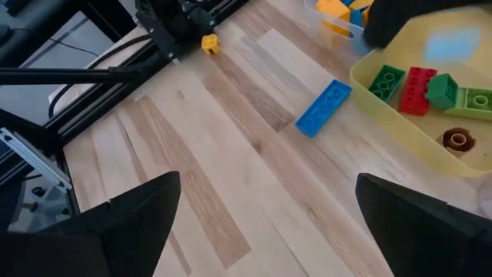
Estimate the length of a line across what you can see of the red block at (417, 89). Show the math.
Physical size: about 6.7 cm
Edge pixels: (412, 114), (422, 68)
Size in the image = sqrt((422 - 412)^2 + (114 - 68)^2) = 47 px
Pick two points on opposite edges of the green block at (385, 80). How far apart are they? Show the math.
Physical size: about 3.2 cm
Edge pixels: (377, 75), (396, 88)
Size in the image = sqrt((396 - 377)^2 + (88 - 75)^2) = 23 px
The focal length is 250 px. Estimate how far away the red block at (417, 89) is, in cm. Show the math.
Distance from the camera = focal length * physical size / size in the image = 250 * 6.7 / 47 = 35.6 cm
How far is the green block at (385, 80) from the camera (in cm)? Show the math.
Distance from the camera = focal length * physical size / size in the image = 250 * 3.2 / 23 = 34.8 cm
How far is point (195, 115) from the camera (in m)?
0.46
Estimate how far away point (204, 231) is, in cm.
37.0
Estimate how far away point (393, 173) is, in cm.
32.6
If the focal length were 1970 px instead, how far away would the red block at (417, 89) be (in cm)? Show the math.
Distance from the camera = focal length * physical size / size in the image = 1970 * 6.7 / 47 = 280.8 cm
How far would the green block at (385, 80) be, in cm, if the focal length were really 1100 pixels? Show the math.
Distance from the camera = focal length * physical size / size in the image = 1100 * 3.2 / 23 = 153.0 cm
